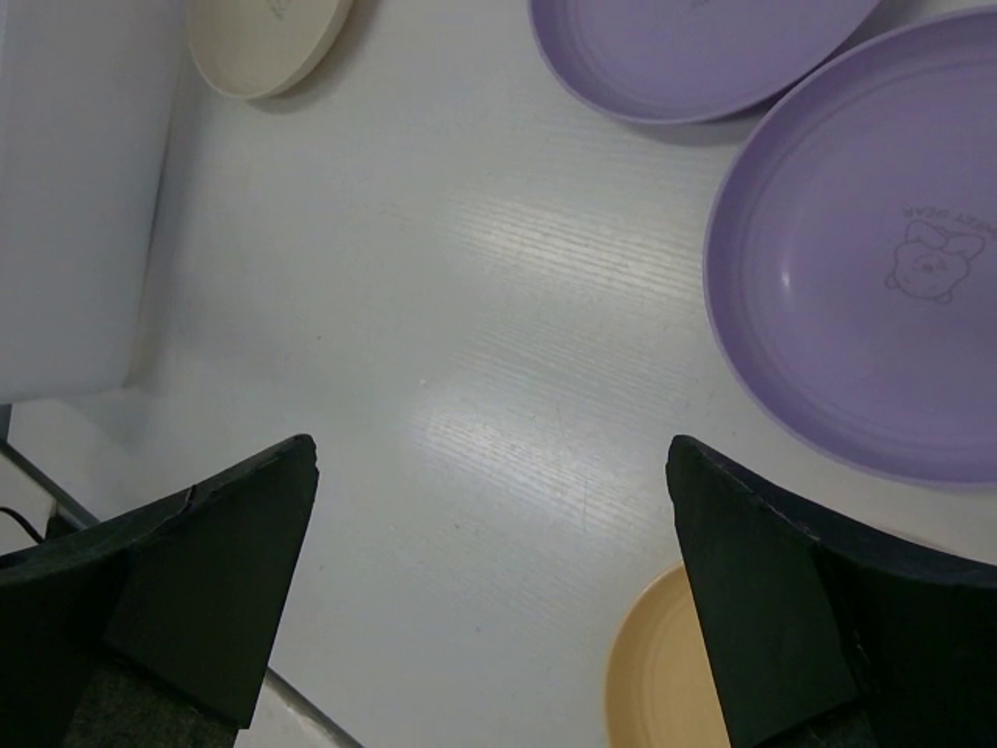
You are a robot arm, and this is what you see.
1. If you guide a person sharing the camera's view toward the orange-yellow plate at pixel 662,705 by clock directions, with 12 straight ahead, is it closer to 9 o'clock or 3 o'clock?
3 o'clock.
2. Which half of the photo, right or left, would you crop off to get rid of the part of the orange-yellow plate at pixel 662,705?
Right.
